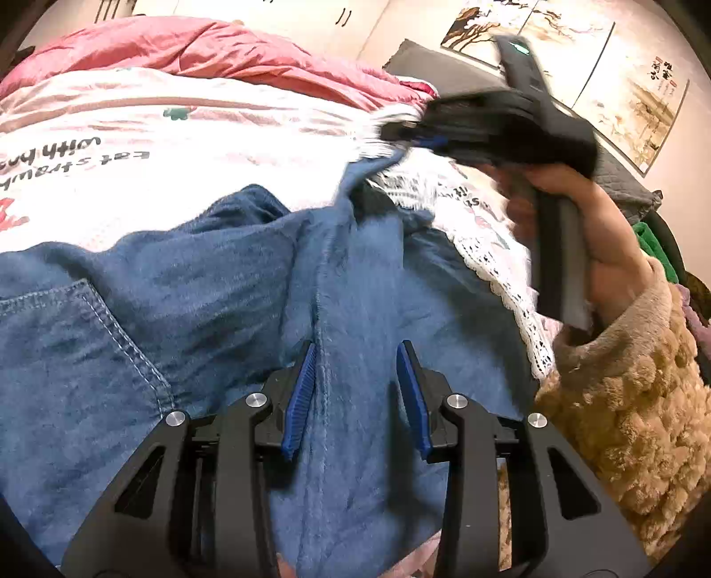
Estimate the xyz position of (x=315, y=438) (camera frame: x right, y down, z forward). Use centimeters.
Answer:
(-1.5, 5.8, 9.1)

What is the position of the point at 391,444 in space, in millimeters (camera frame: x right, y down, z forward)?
(16, 72, 106)

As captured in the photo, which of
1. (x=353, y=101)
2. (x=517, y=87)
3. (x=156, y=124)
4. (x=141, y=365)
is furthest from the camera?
(x=353, y=101)

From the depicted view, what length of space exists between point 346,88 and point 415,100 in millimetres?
390

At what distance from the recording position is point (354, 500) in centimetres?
8.4

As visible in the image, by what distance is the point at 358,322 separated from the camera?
0.132 m

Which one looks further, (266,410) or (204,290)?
(204,290)

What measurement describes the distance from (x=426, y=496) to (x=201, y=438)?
0.323ft

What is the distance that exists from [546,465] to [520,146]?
158mm

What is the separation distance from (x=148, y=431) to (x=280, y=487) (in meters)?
0.052

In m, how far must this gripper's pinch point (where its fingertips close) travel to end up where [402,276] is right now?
0.078

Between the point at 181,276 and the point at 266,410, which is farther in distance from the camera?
the point at 181,276

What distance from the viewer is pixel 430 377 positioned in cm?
9.3

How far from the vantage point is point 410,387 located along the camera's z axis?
90mm

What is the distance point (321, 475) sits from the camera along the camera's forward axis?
0.082m

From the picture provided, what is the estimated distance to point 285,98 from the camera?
420 millimetres

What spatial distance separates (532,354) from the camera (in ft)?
0.712

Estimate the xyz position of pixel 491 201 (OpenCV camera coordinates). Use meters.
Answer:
(0.321, -0.193, 0.566)

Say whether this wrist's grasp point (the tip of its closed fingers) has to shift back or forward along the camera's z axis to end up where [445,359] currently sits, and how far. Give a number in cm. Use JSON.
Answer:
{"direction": "forward", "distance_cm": 2.6}

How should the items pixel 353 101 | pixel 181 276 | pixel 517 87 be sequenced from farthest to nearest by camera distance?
pixel 353 101 → pixel 517 87 → pixel 181 276

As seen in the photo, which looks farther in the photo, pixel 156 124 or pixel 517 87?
pixel 156 124

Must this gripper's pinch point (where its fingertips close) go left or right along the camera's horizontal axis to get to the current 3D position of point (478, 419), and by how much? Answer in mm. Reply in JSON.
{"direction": "right", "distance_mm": 36}

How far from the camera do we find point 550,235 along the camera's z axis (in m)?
0.137

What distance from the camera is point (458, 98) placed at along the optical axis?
133 millimetres

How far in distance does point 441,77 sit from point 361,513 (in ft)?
6.928

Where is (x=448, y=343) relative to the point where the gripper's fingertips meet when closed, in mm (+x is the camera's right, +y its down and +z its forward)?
(60, 4, 36)

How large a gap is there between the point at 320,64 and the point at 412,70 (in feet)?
4.419
